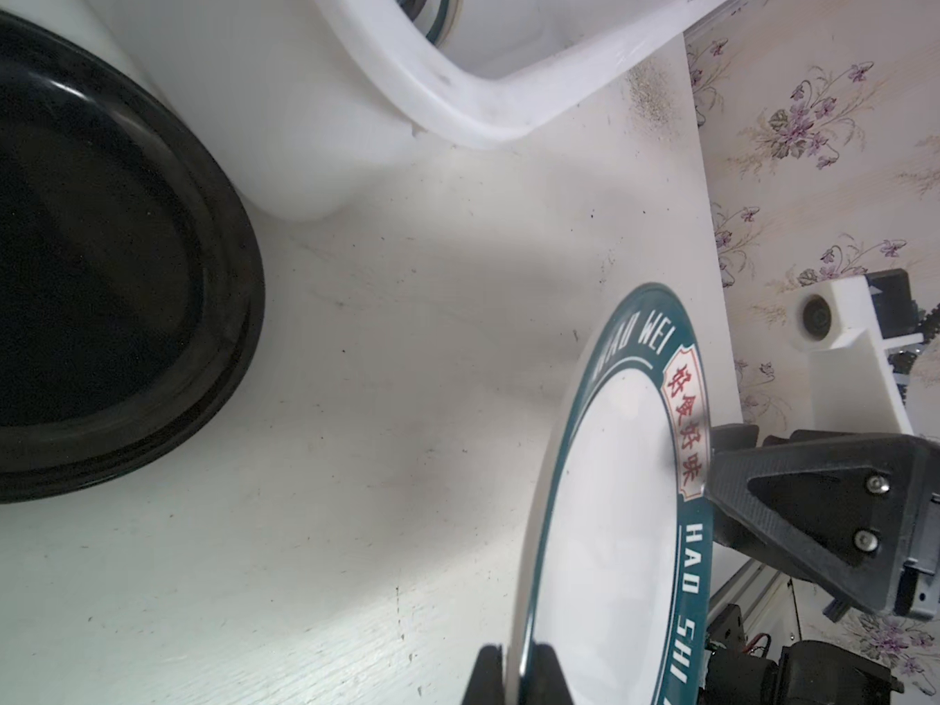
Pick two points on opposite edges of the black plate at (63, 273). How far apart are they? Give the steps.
Physical size ≈ 14.6 cm
Opposite edges: (63, 39), (63, 492)
Size in the image = 492 − 39 = 453 px
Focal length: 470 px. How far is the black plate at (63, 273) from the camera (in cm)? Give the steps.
Distance = focal length × physical size ÷ size in the image = 470 × 14.6 ÷ 453 = 15.1 cm
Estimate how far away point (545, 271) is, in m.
0.37
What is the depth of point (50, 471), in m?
0.15
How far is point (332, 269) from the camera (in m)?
0.24
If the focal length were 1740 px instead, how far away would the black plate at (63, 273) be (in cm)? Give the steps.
Distance = focal length × physical size ÷ size in the image = 1740 × 14.6 ÷ 453 = 56.1 cm
